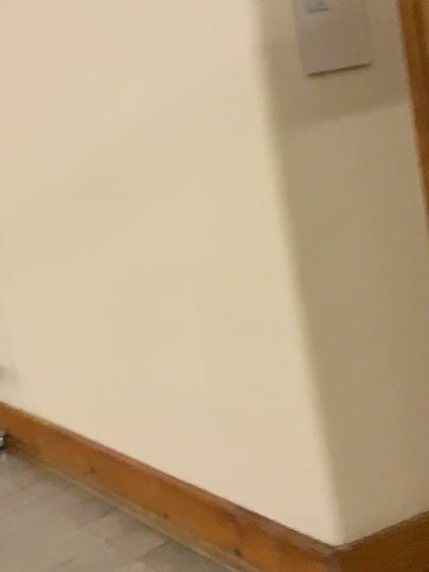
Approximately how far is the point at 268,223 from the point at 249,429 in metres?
0.70

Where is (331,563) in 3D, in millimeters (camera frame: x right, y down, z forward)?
(328, 775, 2314)

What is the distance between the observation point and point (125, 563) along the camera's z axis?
283cm

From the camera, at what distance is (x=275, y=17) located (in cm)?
209

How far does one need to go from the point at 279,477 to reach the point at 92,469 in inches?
51.0

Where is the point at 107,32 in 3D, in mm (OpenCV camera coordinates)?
(-363, -861, 2641)

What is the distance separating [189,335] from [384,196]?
0.81 meters

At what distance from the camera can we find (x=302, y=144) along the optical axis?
216 centimetres

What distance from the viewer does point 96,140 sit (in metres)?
2.87

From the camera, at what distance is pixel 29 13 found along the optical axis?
3065mm

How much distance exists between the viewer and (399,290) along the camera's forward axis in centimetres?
234

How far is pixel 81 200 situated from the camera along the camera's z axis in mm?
3070

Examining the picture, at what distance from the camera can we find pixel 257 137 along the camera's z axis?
2156mm

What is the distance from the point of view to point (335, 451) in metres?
2.30

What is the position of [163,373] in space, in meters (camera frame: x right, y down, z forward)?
(-0.18, 0.31, 2.89)
